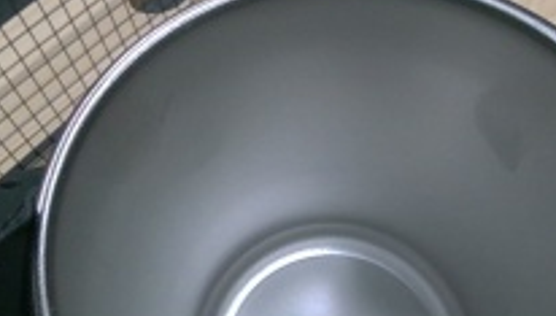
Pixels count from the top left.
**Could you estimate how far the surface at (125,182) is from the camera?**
About 9.4 cm.

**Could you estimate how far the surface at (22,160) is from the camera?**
About 38.0 cm.

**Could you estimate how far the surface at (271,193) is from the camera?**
About 11.5 cm.

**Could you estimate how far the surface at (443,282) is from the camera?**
About 11.3 cm.

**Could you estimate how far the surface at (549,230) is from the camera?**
About 9.5 cm.

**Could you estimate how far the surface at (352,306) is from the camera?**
About 11.5 cm.

